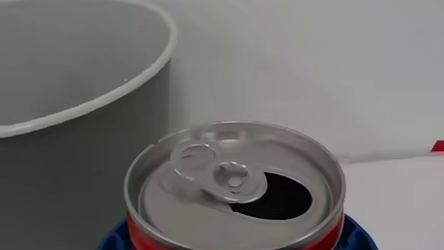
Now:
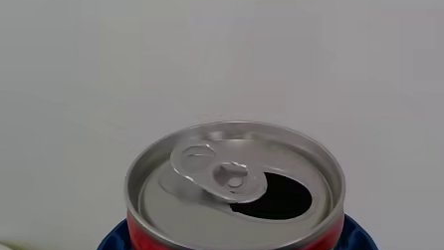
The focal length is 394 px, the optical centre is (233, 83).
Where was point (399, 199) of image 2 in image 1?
out of view
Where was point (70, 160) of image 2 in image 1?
out of view
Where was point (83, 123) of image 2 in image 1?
out of view
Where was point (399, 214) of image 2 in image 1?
out of view
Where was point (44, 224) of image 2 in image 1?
out of view
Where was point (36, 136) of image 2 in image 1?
out of view
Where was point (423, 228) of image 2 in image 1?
out of view
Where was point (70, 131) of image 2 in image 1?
out of view
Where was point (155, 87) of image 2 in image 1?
out of view
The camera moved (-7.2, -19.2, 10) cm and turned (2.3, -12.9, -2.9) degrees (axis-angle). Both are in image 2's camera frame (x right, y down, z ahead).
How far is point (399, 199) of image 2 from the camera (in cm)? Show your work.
In image 1: out of view, so can't triangulate
Estimated depth: about 23.8 cm
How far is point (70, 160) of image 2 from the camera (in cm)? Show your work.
In image 1: out of view, so can't triangulate
Estimated depth: about 25.5 cm
